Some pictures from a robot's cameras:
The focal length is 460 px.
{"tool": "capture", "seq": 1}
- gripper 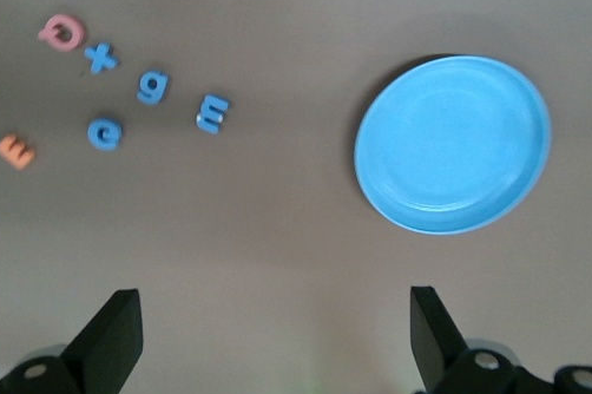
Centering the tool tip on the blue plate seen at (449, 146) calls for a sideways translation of 166 mm right.
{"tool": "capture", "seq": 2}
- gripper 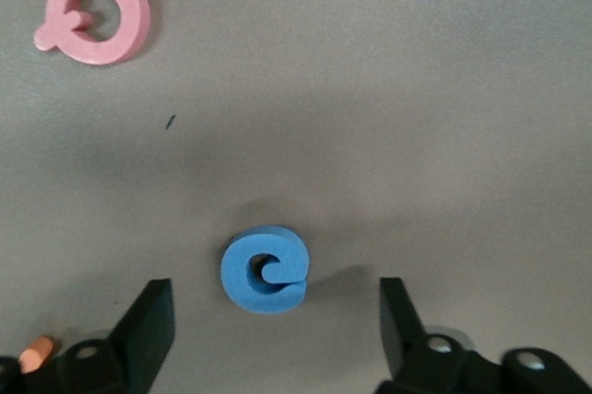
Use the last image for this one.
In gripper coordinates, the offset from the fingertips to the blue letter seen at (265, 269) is 3 mm left, 10 mm up and 0 mm forward.
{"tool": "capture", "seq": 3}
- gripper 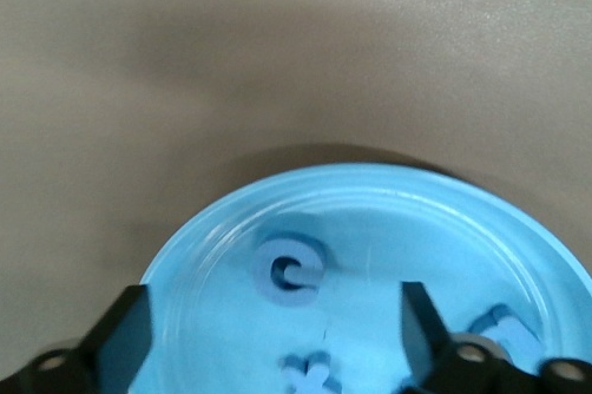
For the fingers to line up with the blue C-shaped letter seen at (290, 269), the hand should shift 5 mm right.
